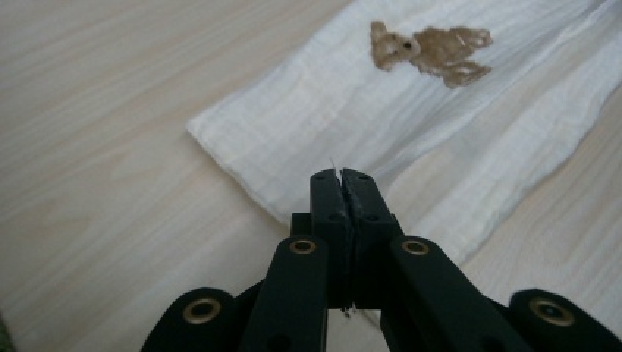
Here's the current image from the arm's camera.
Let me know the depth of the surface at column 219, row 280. The camera sees the surface at column 219, row 280 at a depth of 0.15 m.
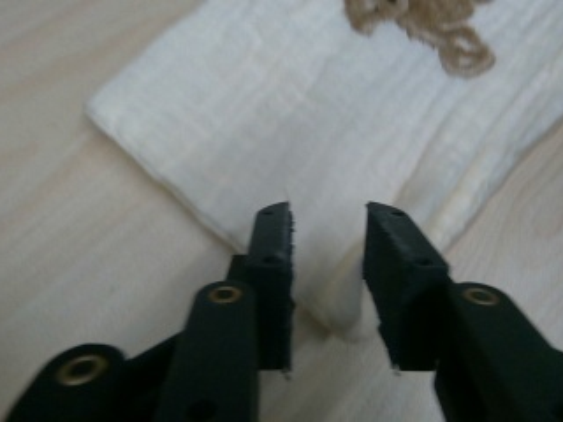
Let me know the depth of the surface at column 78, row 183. The camera sees the surface at column 78, row 183 at a depth of 0.15 m.
